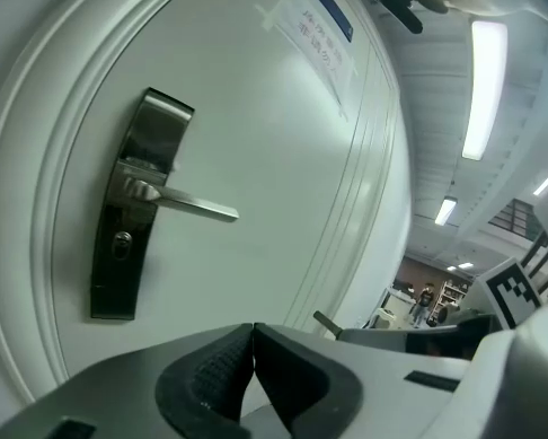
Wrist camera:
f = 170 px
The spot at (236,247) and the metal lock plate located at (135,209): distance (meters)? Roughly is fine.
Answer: about 0.18m
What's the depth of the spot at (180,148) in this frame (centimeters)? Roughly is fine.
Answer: about 20cm
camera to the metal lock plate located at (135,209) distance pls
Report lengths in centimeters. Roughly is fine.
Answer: about 17cm
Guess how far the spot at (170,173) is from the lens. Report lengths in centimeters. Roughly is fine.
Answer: about 20cm
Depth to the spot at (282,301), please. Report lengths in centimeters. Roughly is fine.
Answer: about 45cm
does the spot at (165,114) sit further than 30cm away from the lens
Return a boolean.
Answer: false
